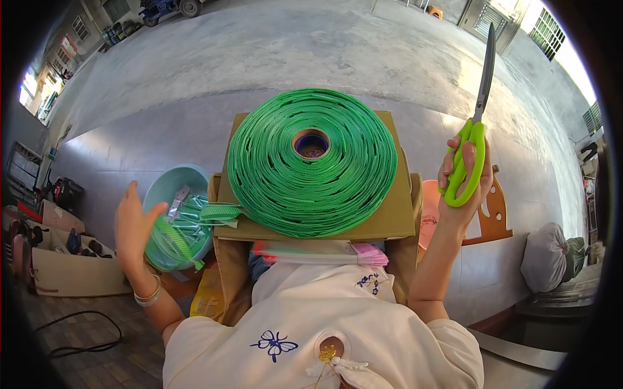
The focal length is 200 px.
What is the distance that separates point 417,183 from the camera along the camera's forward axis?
1.448ft

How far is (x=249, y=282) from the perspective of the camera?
424 millimetres

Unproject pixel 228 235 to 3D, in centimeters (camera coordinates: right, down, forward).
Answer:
(-17.4, 8.9, 41.4)

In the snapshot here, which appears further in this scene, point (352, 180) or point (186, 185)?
point (186, 185)

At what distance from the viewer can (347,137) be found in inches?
16.34

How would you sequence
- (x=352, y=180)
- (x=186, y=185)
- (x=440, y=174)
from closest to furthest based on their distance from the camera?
1. (x=440, y=174)
2. (x=352, y=180)
3. (x=186, y=185)

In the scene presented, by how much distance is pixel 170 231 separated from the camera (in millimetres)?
339

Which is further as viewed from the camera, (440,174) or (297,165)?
(297,165)

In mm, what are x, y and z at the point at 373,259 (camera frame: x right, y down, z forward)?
(134, 130, 372)

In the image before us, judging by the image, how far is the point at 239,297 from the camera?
38.3 centimetres

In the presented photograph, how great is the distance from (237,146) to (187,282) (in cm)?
42.4

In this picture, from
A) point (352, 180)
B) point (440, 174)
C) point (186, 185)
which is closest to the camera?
point (440, 174)

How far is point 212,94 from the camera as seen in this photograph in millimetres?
1190

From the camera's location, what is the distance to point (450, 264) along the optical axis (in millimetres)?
232

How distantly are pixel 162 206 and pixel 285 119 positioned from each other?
12.53 inches

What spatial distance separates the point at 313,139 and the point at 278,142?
0.081 m

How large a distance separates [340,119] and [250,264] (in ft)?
1.336

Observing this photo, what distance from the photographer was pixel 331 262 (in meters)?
0.368

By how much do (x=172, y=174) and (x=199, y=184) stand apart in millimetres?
113

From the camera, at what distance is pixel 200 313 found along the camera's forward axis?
1.747 feet

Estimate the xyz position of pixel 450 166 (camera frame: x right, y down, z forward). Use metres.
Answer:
(0.176, -0.035, 0.195)

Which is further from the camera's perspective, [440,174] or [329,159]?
[329,159]

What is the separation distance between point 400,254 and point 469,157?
34.4 centimetres
